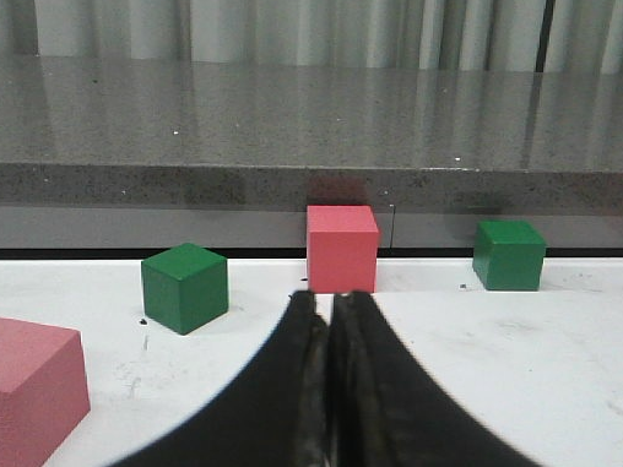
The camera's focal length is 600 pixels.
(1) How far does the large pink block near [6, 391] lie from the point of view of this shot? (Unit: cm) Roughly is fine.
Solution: Somewhere near 32cm.
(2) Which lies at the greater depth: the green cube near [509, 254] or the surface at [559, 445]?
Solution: Probably the green cube near [509, 254].
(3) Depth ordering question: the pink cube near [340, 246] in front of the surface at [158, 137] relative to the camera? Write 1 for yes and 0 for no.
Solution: 1
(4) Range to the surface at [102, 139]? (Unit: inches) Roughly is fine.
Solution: The surface at [102, 139] sits about 25in away.
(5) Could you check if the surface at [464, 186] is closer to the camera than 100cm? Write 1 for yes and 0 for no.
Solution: 1
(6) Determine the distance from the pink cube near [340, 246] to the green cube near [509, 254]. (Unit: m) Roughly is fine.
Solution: Approximately 0.15m.
